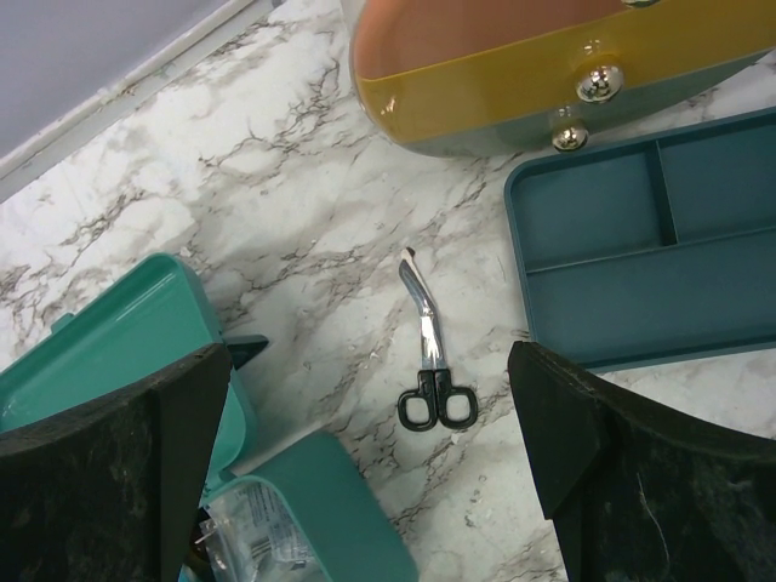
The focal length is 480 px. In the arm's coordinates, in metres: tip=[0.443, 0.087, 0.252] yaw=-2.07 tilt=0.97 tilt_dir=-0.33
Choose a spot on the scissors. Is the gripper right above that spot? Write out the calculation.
Scissors: at (434, 391)
Going straight down, the gripper lands at: (447, 335)
Error right in the picture ≈ -0.011 m
Error up in the picture ≈ -0.043 m
Picture right, in the arm's axes = (cos(yaw), sin(yaw)) = (cos(-2.07), sin(-2.07)) = (-0.479, -0.878)
Picture up, in the arm's axes = (-sin(yaw), cos(yaw)) = (0.878, -0.479)
Move = error right × picture right + error up × picture up = -0.011 × (-0.479, -0.878) + (-0.043) × (0.878, -0.479) = (-0.032, 0.030) m
Target = tip + move = (0.443, 0.087) + (-0.032, 0.030) = (0.411, 0.117) m
Distance to move = √((-0.032)² + 0.030²) = 0.044 m
Lined up (within 0.02 m)? 0.044 ≥ 0.02, so no
